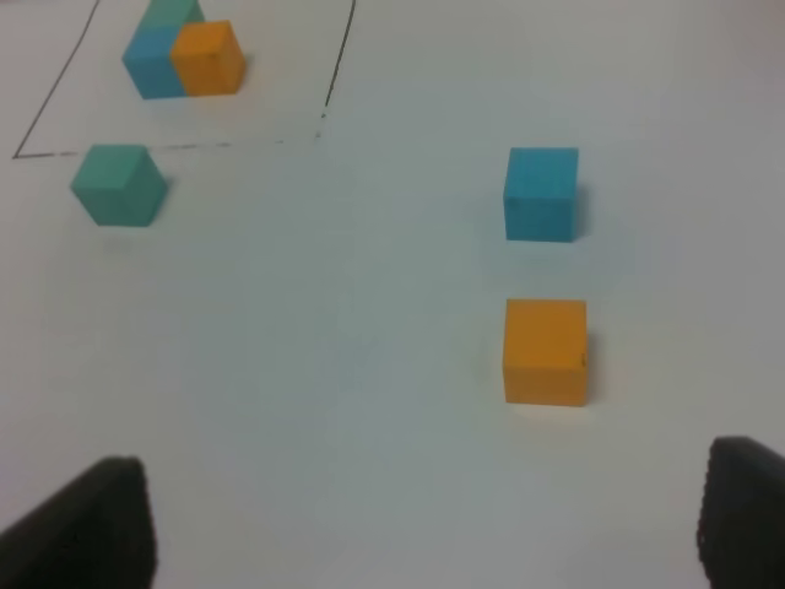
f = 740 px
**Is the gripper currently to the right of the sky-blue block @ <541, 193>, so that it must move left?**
nope

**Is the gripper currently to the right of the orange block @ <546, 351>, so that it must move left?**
nope

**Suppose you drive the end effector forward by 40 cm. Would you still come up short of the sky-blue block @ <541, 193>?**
nope

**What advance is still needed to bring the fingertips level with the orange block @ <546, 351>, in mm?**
217 mm

